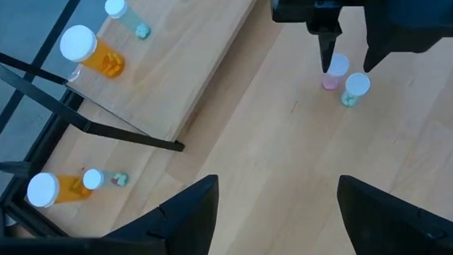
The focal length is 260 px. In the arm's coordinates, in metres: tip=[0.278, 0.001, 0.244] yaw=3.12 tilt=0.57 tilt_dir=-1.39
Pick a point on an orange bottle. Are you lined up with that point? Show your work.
Orange bottle: pixel (84, 49)
Going straight down, the gripper lands at: (285, 197)
Gap right in the picture ≈ -0.237 m
Gap up in the picture ≈ 0.175 m
Picture right, in the arm's axes = (cos(yaw), sin(yaw)) = (cos(3.12), sin(3.12)) = (-1.000, 0.022)
Picture up, in the arm's axes = (-sin(yaw), cos(yaw)) = (-0.022, -1.000)
Move = gap right × picture right + gap up × picture up = -0.237 × (-1.000, 0.022) + 0.175 × (-0.022, -1.000) = (0.233, -0.180) m
New position = tip + move = (0.278, 0.001) + (0.233, -0.180) = (0.511, -0.179) m
Length of the move = √(0.233² + (-0.180)²) = 0.294 m
Lined up (within 0.02 m)? 0.294 ≥ 0.02, so no
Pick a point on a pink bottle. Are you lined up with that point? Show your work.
Pink bottle: pixel (340, 63)
Going straight down, the gripper lands at: (285, 197)
Gap right in the picture ≈ 0.069 m
Gap up in the picture ≈ 0.154 m
Picture right, in the arm's axes = (cos(yaw), sin(yaw)) = (cos(3.12), sin(3.12)) = (-1.000, 0.022)
Picture up, in the arm's axes = (-sin(yaw), cos(yaw)) = (-0.022, -1.000)
Move = gap right × picture right + gap up × picture up = 0.069 × (-1.000, 0.022) + 0.154 × (-0.022, -1.000) = (-0.072, -0.152) m
New position = tip + move = (0.278, 0.001) + (-0.072, -0.152) = (0.206, -0.151) m
Length of the move = √((-0.072)² + (-0.152)²) = 0.168 m
Lined up (within 0.02 m)? 0.168 ≥ 0.02, so no
